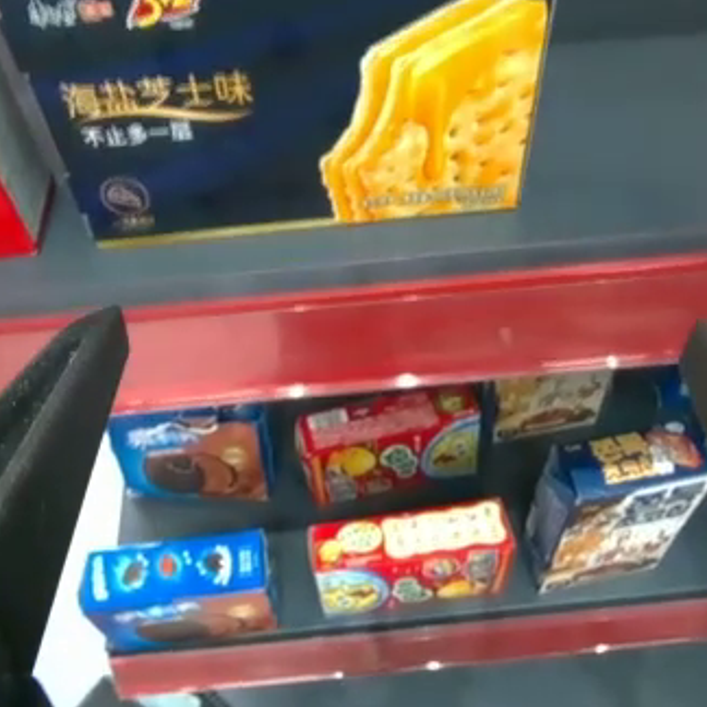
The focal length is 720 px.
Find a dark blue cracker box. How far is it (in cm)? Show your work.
Location: (238, 121)
Endpoints: (42, 109), (531, 109)
Apparent size = 531 - 42 = 489 px
Physical size ~ 15.2 cm
Depth = focal length * physical size / apparent size = 720 * 15.2 / 489 = 22.4 cm
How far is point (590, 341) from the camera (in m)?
0.263
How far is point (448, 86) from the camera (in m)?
0.220
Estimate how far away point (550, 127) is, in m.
0.300
